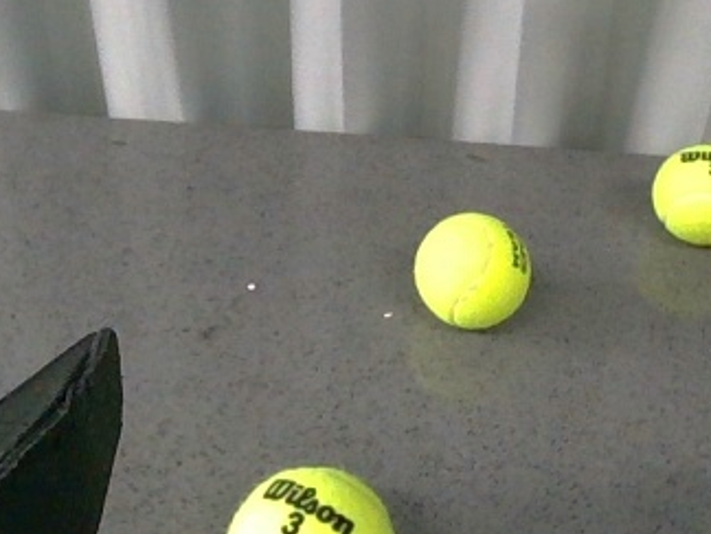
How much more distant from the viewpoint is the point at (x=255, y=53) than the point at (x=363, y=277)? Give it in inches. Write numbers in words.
Six inches
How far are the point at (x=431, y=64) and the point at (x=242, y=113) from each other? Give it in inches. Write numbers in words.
Seven inches
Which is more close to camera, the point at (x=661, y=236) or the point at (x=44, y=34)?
The point at (x=661, y=236)
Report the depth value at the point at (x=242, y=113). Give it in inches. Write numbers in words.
Twenty-nine inches
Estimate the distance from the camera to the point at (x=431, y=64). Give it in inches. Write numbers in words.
Twenty-seven inches
